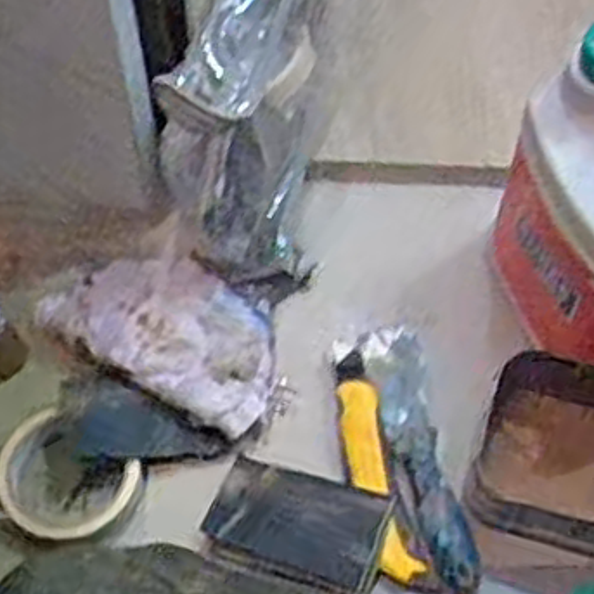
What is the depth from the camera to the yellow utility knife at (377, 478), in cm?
75.3
